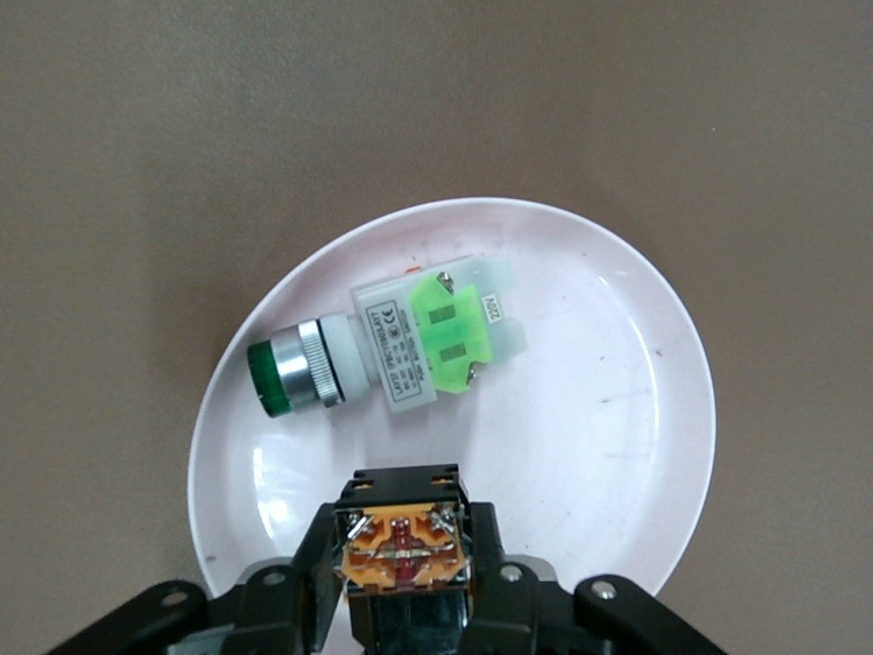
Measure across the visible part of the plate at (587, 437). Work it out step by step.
Real size ≈ 17.5 cm
Edge pixels: (204, 396), (712, 395)
Size in the image = sqrt((712 - 204)^2 + (396 - 395)^2) = 508 px
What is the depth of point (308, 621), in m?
0.120
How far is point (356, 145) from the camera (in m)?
0.167
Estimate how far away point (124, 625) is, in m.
0.099
